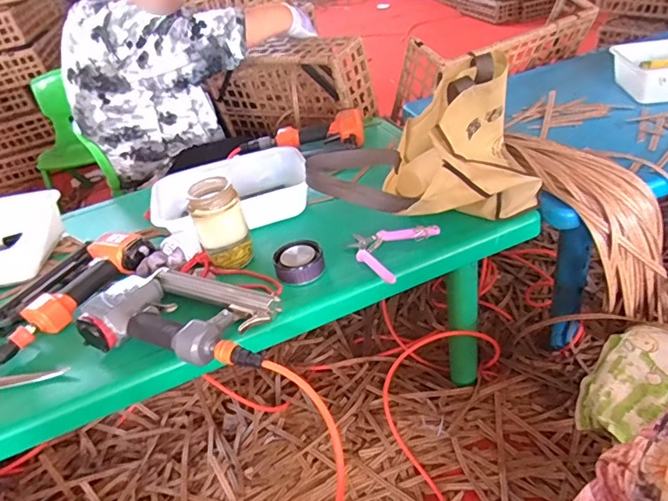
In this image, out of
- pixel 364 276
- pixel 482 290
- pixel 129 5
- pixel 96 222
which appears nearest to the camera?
pixel 364 276

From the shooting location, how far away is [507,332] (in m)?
1.181

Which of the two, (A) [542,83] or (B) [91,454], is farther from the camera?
(A) [542,83]

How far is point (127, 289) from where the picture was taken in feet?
2.334

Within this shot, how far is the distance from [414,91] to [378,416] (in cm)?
82.8

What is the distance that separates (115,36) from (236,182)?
18.60 inches

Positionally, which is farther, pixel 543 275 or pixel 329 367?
pixel 543 275

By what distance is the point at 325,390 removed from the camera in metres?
1.119

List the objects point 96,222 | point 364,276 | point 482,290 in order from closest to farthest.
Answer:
point 364,276, point 96,222, point 482,290

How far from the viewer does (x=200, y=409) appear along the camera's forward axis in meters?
1.141

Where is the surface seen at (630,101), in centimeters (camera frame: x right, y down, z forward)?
(67.0, -33.5, 110.3)

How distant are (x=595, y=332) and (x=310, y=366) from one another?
2.080ft

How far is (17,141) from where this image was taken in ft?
7.475

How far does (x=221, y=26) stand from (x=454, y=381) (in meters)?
0.916

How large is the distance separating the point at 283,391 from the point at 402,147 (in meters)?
0.650

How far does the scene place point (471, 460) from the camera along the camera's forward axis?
0.952m

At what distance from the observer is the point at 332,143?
109.8 centimetres

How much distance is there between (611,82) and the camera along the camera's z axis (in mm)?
1163

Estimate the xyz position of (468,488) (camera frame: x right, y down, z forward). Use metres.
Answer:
(0.250, 0.442, 0.915)

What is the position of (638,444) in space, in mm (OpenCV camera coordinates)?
(209, 133, 335)

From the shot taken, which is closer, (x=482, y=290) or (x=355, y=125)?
(x=355, y=125)

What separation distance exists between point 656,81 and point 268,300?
0.977m

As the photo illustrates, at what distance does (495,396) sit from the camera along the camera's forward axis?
102.3cm
